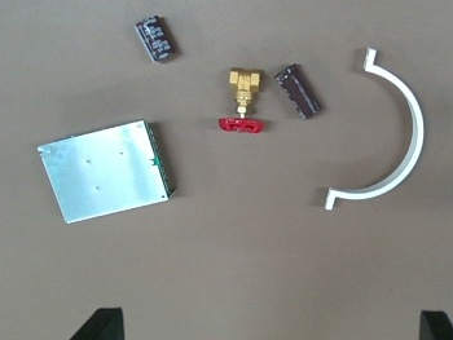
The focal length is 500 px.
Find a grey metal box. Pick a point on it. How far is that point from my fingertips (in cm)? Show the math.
Where the fingertips would meet: at (271, 338), depth ≈ 16.4 cm
Grey metal box: at (104, 170), depth ≈ 58.1 cm
Ahead = object depth - fingertip depth = 58.1 - 16.4 = 41.7 cm
Right of the fingertips ≈ -22.1 cm
Down from the fingertips ≈ -3.8 cm
Straight-line distance = sqrt(ahead^2 + right^2 + down^2) = sqrt(41.7^2 + (-22.1)^2 + (-3.8)^2) = 47.3 cm
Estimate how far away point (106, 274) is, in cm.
65.3
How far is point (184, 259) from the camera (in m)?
0.649
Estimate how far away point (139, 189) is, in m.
0.586
